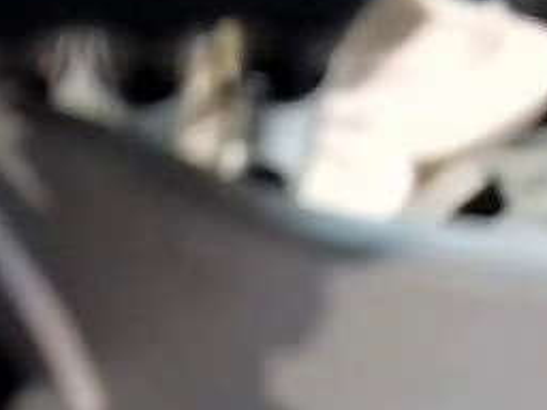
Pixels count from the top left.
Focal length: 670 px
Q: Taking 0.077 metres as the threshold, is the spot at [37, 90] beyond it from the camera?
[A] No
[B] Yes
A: B
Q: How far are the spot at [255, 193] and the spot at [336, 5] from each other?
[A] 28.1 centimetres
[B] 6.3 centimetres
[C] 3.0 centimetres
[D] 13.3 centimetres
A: C
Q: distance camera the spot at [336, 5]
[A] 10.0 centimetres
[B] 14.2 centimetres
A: A
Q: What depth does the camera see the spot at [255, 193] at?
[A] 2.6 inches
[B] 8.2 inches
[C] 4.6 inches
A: C
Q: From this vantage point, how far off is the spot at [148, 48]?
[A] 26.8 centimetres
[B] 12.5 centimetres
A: B
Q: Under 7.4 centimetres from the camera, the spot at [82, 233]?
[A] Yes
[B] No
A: B
